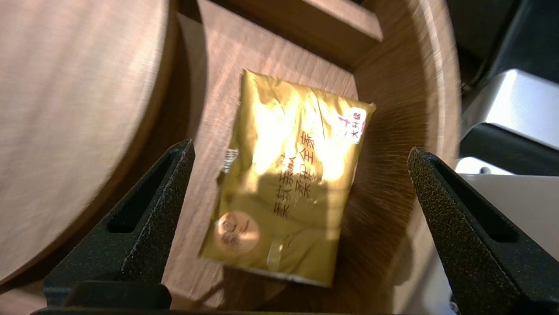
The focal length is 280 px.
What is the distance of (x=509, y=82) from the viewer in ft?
0.82

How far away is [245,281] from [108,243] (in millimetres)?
192

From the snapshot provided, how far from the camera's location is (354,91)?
0.25 m

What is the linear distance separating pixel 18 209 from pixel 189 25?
0.571 ft

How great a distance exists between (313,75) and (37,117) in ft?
0.64

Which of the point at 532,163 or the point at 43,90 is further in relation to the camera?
the point at 532,163

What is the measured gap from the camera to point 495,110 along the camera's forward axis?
0.813 ft

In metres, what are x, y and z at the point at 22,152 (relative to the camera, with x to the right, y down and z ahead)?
(-0.151, -0.005, 0.166)

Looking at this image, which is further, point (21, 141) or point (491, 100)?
point (491, 100)

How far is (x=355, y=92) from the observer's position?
9.83 inches

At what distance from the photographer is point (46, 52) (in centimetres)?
16.7

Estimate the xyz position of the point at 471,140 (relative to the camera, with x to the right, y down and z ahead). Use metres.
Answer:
(0.173, -0.019, 0.256)

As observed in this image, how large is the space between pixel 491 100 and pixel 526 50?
6.1cm

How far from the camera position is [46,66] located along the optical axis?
0.550ft

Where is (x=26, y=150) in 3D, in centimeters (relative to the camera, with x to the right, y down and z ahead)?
(-14.9, -0.6, 16.6)

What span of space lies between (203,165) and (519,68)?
29.6cm

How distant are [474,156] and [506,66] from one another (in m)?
0.09

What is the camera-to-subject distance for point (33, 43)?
0.17 metres

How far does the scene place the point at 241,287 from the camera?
9.58 inches

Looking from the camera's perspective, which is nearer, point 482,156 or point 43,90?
point 43,90

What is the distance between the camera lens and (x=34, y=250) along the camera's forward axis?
0.527 ft
